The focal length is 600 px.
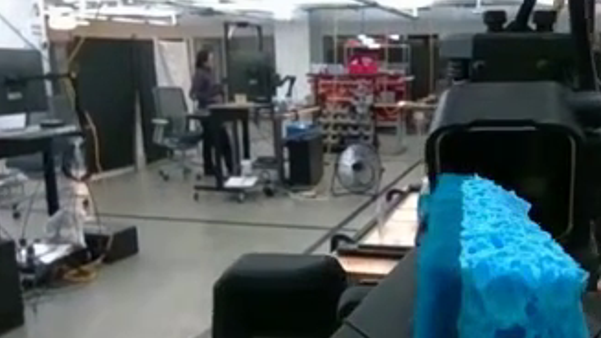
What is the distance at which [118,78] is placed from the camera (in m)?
5.90

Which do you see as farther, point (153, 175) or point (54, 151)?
point (153, 175)

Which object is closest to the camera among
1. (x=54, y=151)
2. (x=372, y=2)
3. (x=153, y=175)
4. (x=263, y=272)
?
(x=263, y=272)

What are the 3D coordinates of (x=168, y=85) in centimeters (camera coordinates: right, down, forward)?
(-125.1, -81.4, 614.0)

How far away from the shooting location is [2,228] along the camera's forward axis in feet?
13.90

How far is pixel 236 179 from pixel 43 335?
2942 millimetres

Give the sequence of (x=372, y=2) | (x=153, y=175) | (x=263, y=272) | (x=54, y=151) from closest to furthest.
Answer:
(x=263, y=272)
(x=54, y=151)
(x=372, y=2)
(x=153, y=175)

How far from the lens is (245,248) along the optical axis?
453.5 cm

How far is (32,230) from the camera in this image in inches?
171.01

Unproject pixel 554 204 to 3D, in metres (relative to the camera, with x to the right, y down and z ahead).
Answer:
(0.082, 0.012, 0.182)

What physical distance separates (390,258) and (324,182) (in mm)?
4598

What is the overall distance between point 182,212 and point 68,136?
4.851 feet

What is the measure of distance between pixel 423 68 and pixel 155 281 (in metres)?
3.25

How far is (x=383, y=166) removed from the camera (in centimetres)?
605.5

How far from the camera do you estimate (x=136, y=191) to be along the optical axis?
610.4 centimetres

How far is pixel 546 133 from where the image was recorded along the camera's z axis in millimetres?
177

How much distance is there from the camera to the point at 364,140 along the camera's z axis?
19.932 ft

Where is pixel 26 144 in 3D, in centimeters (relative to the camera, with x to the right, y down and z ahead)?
(-169.4, -15.5, 411.9)

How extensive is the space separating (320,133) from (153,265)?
7.917ft

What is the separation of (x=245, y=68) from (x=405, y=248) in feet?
15.00

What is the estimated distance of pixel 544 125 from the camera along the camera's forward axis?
0.18 metres

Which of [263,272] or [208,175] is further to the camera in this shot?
[208,175]
